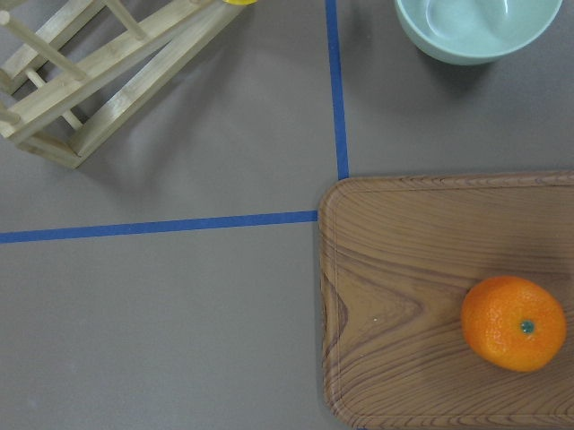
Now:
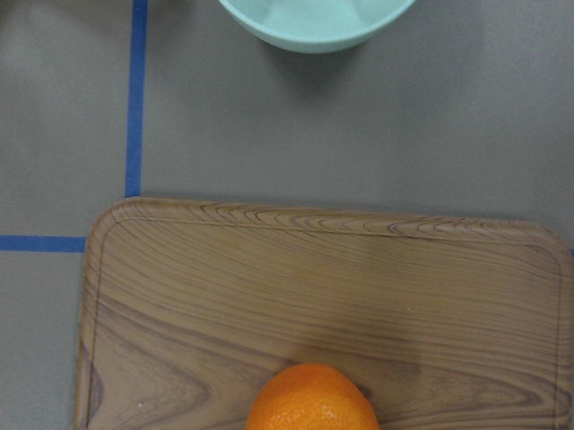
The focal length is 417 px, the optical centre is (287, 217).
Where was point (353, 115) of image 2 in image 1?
[496, 105]
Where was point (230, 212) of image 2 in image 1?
[422, 181]
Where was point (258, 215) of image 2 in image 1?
[442, 180]
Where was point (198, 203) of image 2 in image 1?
[396, 177]
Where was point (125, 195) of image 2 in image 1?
[338, 178]
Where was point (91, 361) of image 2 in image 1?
[337, 292]
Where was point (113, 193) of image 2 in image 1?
[331, 177]
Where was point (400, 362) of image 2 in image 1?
[555, 273]
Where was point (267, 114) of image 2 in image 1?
[434, 111]
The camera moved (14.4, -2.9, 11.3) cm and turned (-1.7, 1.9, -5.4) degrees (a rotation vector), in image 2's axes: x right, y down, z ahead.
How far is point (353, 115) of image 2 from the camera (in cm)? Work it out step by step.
In image 1: (496, 105)
Lens distortion: small
Without the rotation = (496, 105) rotated by (1.7, -1.9, 5.4) degrees = (491, 113)
Disparity in x = 491 - 353 = 138 px
Pixels from centre = 491 - 287 = 204 px
Depth = (focal length × move right - pixels from centre × move ahead) / disparity = (417 × 14.4 - 204 × 11.3) / 138 = (6004.8 - 2305.2) / 138 = 3699.6 / 138 = 26.8 cm
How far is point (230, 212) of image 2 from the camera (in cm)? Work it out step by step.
In image 1: (422, 181)
Lens distortion: small
Without the rotation = (422, 181) rotated by (1.7, -1.9, 5.4) degrees = (411, 181)
Disparity in x = 411 - 230 = 181 px
Pixels from centre = 411 - 287 = 124 px
Depth = (focal length × move right - pixels from centre × move ahead) / disparity = (417 × 14.4 - 124 × 11.3) / 181 = (6004.8 - 1401.2) / 181 = 4603.6 / 181 = 25.4 cm
